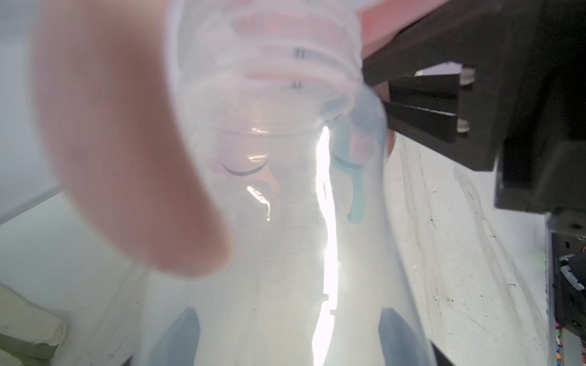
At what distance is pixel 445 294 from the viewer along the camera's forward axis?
0.342 m

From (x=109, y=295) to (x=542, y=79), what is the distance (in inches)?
16.44

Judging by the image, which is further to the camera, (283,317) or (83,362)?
(83,362)

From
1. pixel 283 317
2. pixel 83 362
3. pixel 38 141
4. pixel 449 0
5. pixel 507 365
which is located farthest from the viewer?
pixel 38 141

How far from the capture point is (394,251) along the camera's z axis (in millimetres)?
378

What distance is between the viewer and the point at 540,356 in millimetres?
305

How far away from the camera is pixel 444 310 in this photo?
328 millimetres

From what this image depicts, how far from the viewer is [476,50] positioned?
0.068 meters

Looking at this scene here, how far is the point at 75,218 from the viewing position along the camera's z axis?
35.2 centimetres

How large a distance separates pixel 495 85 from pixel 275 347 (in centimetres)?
10.0

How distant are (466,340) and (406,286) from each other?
9.0 centimetres

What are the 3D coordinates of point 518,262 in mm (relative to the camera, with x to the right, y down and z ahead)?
(386, 128, 391)

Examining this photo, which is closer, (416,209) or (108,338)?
(108,338)

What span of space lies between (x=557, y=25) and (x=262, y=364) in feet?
0.360

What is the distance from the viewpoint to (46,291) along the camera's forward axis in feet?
0.942

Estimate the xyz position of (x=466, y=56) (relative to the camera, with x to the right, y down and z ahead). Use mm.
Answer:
(53, -36, 71)

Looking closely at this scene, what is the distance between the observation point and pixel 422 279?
0.354m

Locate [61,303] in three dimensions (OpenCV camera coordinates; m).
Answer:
(-0.291, 0.142, 0.281)

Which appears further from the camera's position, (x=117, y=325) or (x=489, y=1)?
(x=117, y=325)

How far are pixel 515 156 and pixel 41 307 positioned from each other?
46.0 cm

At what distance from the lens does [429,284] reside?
13.76 inches

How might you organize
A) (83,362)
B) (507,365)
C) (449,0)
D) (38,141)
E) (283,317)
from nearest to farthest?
(449,0), (283,317), (83,362), (507,365), (38,141)
